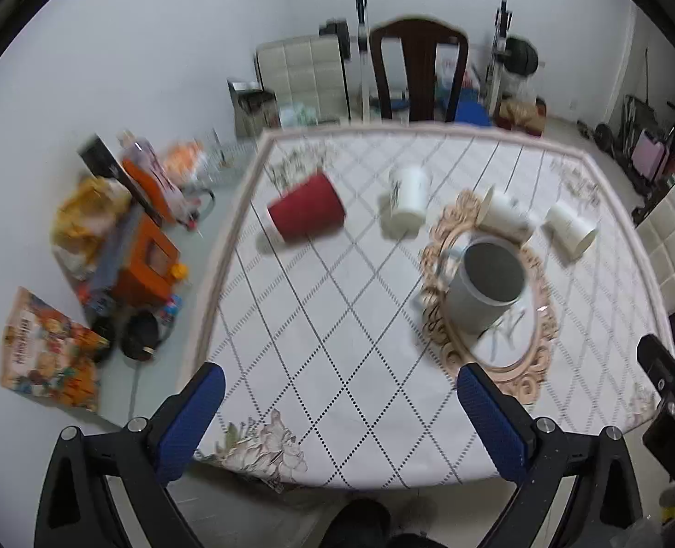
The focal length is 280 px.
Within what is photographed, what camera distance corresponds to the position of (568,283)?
34.8cm

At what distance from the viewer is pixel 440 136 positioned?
561 mm

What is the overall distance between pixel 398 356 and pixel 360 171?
353mm

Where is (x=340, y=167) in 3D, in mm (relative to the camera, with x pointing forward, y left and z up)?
(531, -7, 208)

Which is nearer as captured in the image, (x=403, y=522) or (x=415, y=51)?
(x=403, y=522)

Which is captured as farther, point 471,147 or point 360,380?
point 471,147

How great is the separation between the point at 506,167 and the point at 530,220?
8.22 inches

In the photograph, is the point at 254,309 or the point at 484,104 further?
the point at 484,104

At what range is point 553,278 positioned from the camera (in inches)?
14.08

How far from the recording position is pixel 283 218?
15.82 inches

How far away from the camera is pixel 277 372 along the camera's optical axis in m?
0.343

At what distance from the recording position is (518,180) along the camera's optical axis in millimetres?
472

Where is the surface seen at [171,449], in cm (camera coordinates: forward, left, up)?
(6.2, 5.0, -5.2)

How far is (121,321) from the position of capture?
41.1 centimetres

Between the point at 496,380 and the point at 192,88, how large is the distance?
1028mm

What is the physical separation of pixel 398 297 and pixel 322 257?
0.128 metres

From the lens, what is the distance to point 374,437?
0.288 metres

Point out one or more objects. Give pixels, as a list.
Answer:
- snack bag (46, 349)
